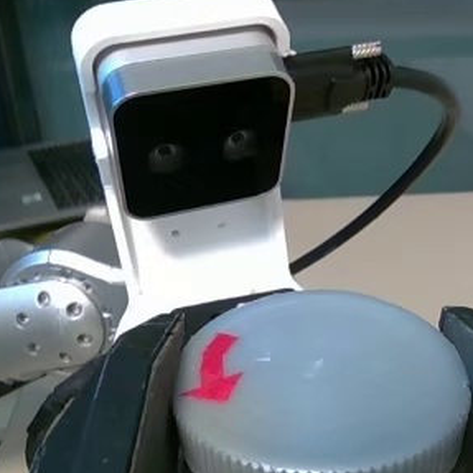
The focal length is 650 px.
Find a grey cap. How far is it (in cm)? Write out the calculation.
Location: (323, 401)
Edge pixels: (175, 405), (468, 405)
Size in the image = 468 - 175 = 293 px
Actual size: about 4.8 cm
Depth = focal length * actual size / size in the image = 650 * 4.8 / 293 = 10.6 cm
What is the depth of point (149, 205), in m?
0.181
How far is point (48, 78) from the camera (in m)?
1.324
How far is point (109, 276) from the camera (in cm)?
26.0
